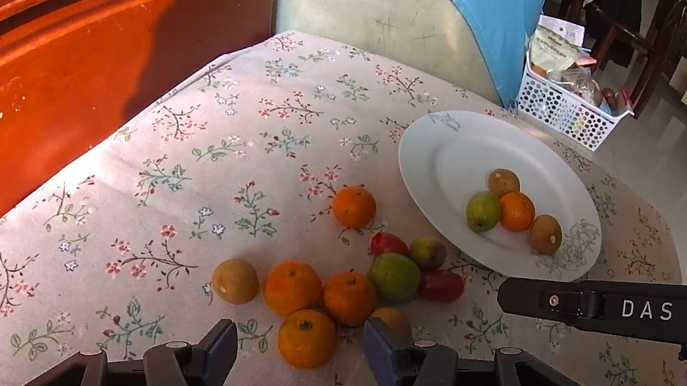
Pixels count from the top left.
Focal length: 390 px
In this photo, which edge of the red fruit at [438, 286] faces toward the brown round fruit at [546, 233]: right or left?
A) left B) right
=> B) right
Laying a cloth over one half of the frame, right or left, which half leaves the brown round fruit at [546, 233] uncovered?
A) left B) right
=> A) left
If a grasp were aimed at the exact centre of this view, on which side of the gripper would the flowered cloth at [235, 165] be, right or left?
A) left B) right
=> A) left
